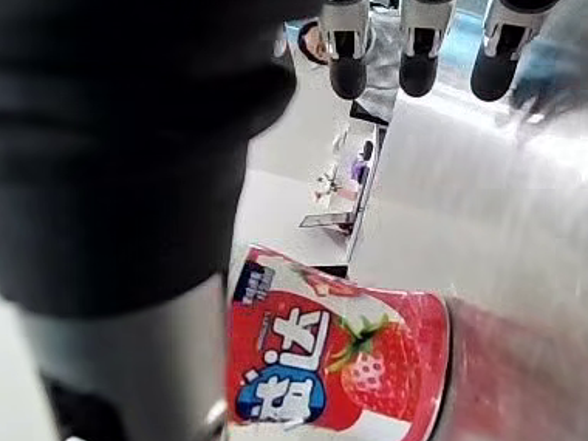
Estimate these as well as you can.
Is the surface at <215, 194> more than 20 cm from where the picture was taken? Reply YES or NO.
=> NO
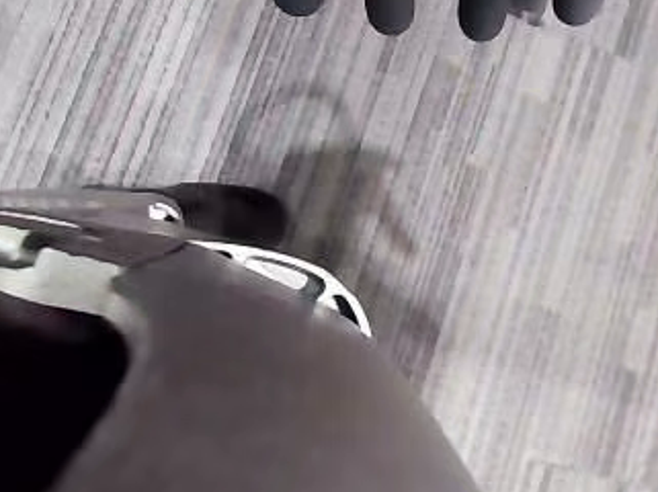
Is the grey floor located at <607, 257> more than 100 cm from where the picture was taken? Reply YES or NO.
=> NO
